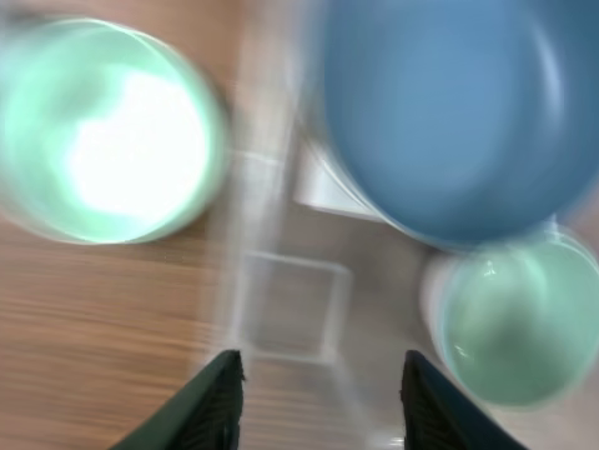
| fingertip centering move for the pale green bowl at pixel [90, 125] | left: 152 mm / up: 16 mm |
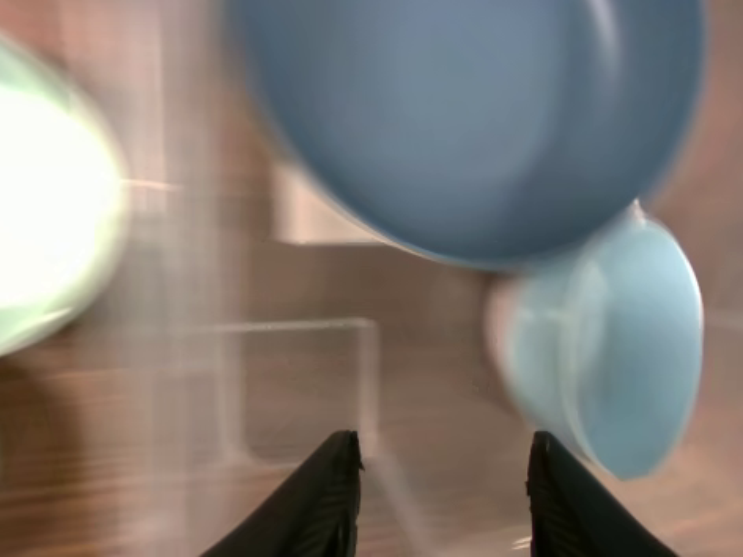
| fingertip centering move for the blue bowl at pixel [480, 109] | right: 18 mm / up: 33 mm |
